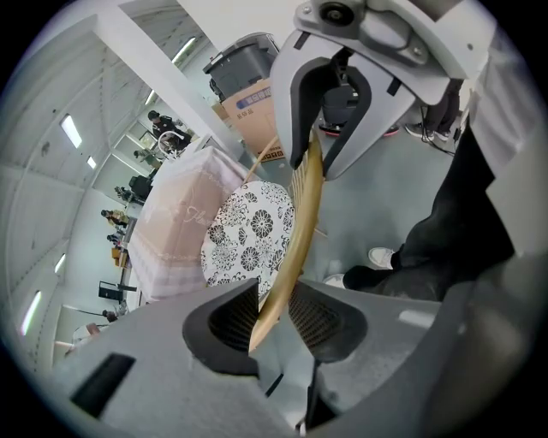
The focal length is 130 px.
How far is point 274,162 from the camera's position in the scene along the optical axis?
4.083 ft

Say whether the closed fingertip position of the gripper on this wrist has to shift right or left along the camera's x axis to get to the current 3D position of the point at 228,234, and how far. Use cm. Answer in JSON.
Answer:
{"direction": "left", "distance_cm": 16.5}

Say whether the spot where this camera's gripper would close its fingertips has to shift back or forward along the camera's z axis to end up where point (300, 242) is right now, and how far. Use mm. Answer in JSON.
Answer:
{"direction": "back", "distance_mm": 19}

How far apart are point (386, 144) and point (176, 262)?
1552mm

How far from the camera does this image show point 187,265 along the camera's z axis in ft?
1.29

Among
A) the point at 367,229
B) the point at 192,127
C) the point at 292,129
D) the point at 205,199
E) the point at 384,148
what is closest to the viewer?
the point at 292,129

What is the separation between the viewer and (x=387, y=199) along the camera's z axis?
2.208 ft

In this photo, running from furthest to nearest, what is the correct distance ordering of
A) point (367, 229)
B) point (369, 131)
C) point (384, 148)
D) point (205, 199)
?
point (384, 148)
point (367, 229)
point (205, 199)
point (369, 131)

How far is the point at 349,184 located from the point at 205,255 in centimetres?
95.2

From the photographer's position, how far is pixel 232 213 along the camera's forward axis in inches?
17.60

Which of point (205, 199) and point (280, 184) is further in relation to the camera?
point (280, 184)

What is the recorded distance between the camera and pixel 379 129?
6.4cm

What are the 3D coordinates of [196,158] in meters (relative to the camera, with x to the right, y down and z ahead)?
(-0.325, -0.244, 0.467)

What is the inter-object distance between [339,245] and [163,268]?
0.83 metres

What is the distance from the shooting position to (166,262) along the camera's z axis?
1.070 ft

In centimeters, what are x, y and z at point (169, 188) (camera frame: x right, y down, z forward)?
(-47.6, -12.8, 48.4)

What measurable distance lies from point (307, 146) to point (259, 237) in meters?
0.29

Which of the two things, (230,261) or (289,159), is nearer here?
(289,159)

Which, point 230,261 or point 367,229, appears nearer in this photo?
point 230,261

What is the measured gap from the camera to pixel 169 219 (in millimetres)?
367

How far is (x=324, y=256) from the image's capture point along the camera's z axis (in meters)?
0.72

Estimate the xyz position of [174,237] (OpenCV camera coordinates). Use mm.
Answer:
(-319, 66, 350)

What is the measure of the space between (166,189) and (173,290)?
44.5 centimetres

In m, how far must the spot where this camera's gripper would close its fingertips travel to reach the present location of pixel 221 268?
0.32

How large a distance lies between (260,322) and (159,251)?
1.407 feet

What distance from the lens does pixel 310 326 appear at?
0.220ft

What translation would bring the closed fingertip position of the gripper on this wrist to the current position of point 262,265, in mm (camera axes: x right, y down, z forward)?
(-38, 70, 203)
